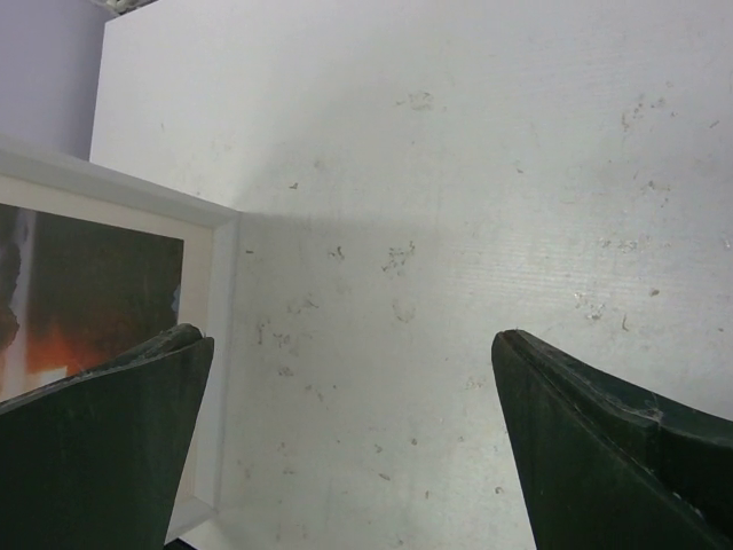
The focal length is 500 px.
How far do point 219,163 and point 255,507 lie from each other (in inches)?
15.47

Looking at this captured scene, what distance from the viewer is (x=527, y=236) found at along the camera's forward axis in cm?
38.6

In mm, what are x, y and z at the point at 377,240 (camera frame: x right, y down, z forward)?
(10, -32, 463)

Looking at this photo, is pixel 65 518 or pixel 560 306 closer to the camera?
pixel 65 518

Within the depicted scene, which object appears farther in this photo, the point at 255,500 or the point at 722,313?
the point at 255,500

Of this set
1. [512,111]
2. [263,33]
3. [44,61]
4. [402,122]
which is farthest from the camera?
[44,61]

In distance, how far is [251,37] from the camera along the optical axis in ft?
1.922

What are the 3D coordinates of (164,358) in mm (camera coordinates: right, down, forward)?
(-47, 19, 115)

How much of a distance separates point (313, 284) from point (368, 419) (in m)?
0.142

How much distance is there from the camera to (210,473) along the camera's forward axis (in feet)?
1.803

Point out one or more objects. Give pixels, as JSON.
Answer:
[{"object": "orange-red glow", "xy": [80, 343]}]

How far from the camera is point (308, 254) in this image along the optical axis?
1.666 ft

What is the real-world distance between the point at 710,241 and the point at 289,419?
1.281 feet

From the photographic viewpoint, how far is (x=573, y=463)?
0.098m

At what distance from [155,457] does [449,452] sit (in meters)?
0.334

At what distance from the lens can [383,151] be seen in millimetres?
468

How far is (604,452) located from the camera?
3.37 inches

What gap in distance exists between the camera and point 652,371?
332 millimetres
